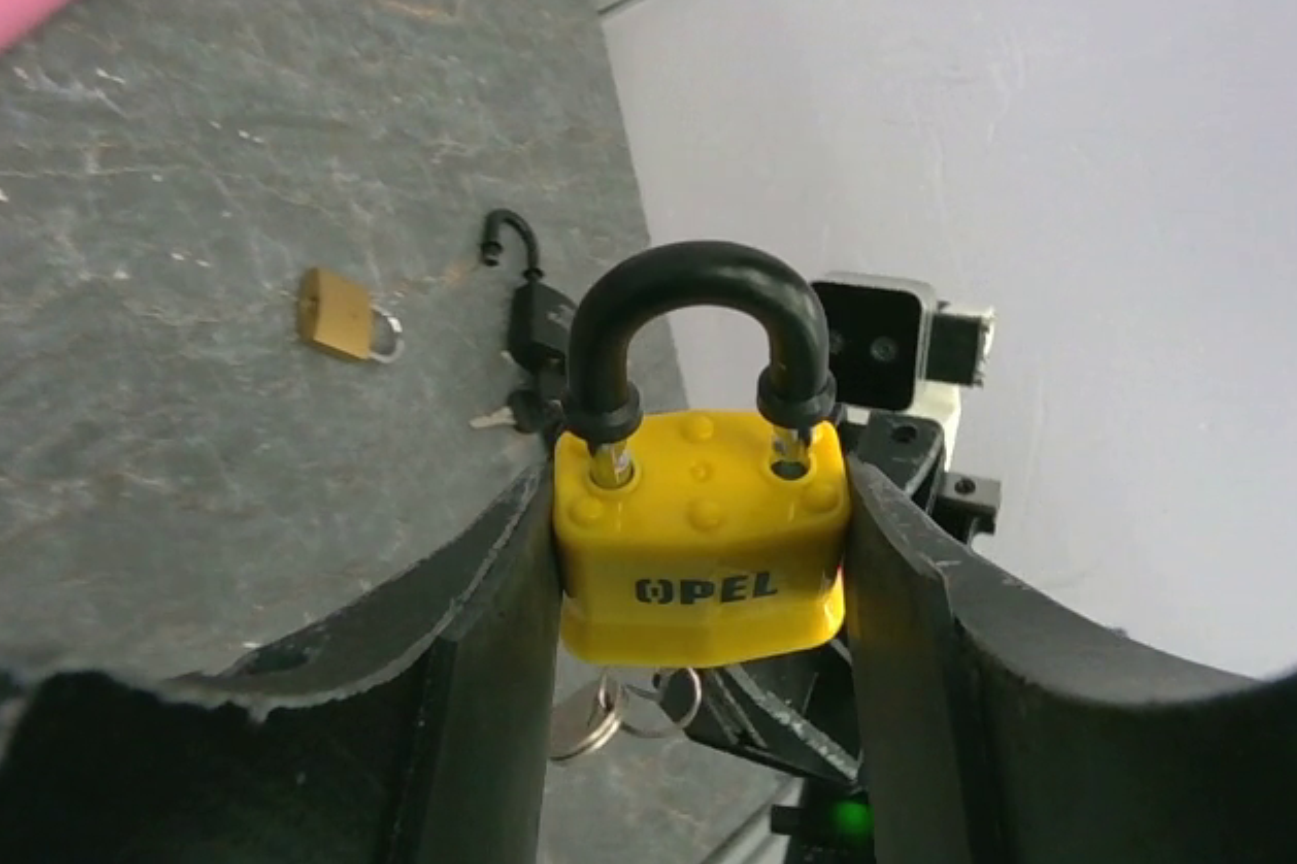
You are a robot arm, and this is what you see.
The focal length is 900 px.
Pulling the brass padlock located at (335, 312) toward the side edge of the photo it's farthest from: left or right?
right

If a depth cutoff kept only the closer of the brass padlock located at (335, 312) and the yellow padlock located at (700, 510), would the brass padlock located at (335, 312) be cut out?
yes

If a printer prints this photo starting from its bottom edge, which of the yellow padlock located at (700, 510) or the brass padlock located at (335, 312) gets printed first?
the yellow padlock

